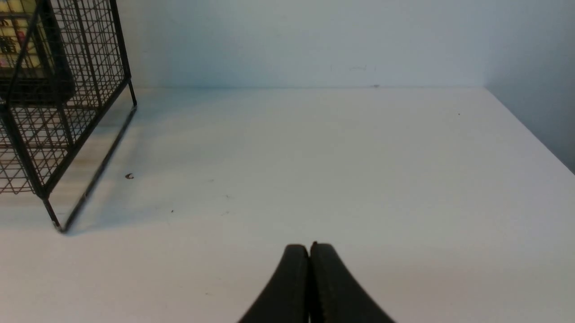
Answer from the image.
* **farther target (point <165, 206>, point <88, 145>):** point <88, 145>
* **farther target (point <511, 183>, point <440, 47>):** point <440, 47>
* **farther target (point <427, 33>, point <503, 248>):** point <427, 33>
* **est. distance point <88, 145> to point <511, 183>:** 54.1 cm
* **estimated depth of point <505, 59>:** 69.3 cm
* **direct distance point <503, 248>–point <427, 33>:** 39.6 cm
* **point <505, 59> → point <165, 206> length:** 60.2 cm
